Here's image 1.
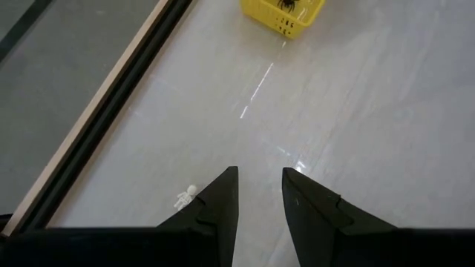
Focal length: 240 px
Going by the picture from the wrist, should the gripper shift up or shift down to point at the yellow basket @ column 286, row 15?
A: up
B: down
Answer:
A
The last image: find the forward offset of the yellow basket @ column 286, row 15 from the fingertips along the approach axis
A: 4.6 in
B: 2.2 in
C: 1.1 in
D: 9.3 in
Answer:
D
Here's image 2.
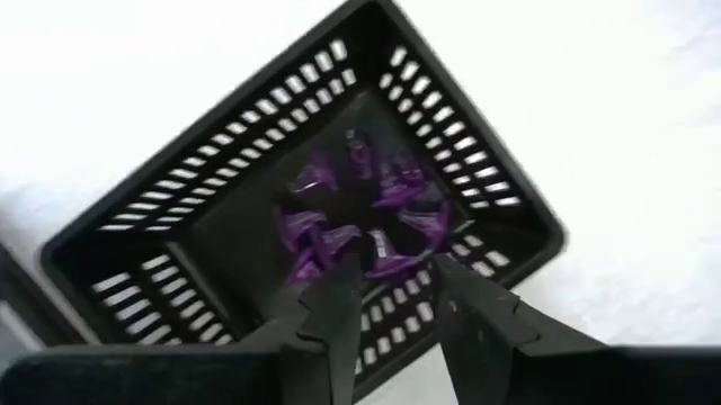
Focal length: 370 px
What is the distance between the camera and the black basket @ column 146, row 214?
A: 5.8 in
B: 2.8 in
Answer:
A
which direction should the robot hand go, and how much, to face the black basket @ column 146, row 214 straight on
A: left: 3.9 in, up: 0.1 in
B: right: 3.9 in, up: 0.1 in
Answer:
A
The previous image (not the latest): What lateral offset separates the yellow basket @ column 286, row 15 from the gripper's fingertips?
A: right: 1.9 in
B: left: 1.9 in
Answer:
A
